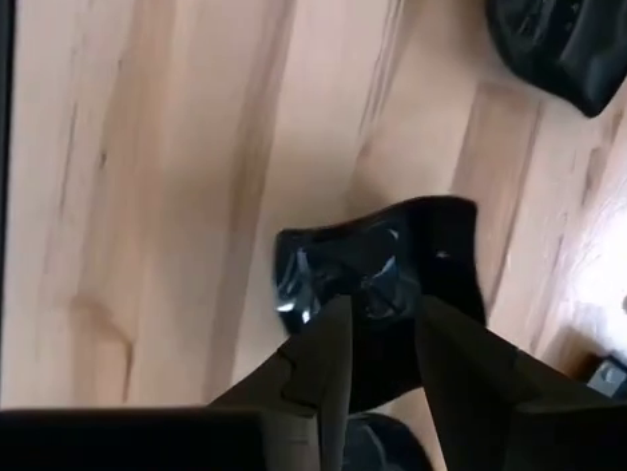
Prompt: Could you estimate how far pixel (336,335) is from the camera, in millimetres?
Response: ~81 mm.

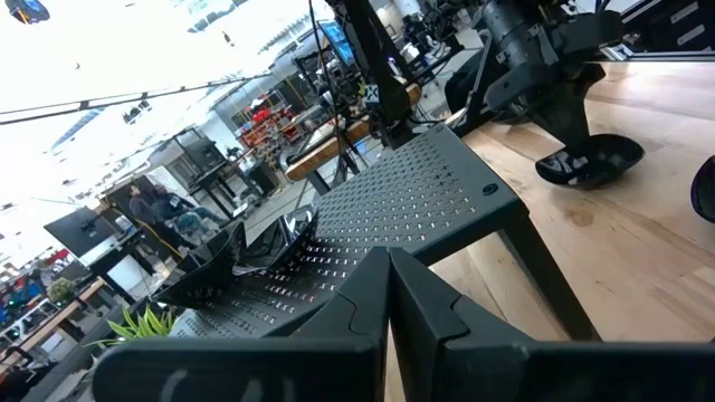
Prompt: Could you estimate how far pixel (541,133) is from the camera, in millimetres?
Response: ~550 mm.

